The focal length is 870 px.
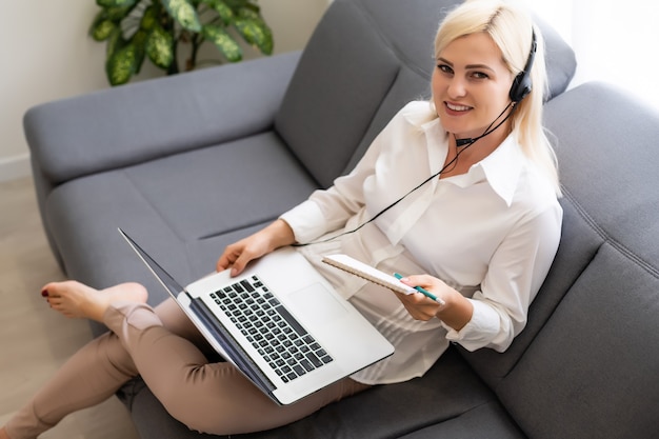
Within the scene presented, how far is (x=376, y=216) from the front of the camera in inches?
70.4

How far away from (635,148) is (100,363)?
116 centimetres

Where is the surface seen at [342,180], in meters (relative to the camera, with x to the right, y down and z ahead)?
(0.03, -0.09, 1.93)

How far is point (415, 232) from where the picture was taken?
1699 mm

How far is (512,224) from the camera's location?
1.57m

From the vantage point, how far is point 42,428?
190cm

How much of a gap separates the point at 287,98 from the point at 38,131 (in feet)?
2.27

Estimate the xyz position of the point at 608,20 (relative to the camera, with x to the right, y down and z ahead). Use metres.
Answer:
(0.62, -0.44, 1.93)

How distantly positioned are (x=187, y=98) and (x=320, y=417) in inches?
45.4

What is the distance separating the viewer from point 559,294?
1609mm

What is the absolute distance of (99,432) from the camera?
215 cm

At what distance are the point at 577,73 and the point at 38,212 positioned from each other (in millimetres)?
1867

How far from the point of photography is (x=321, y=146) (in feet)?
7.54

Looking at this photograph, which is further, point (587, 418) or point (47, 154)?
point (47, 154)

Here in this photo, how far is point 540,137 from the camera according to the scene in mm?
1631

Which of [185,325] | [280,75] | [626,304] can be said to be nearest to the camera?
[626,304]

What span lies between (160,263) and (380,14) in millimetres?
854

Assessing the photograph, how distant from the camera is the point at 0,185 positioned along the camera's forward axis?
3129mm

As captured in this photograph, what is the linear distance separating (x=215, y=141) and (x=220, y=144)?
0.06ft

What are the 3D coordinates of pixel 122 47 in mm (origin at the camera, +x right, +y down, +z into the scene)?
(-731, -606, 3068)

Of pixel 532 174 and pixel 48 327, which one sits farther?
pixel 48 327

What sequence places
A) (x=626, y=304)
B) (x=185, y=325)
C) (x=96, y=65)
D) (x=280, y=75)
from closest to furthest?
(x=626, y=304), (x=185, y=325), (x=280, y=75), (x=96, y=65)

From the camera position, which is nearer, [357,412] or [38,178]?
[357,412]
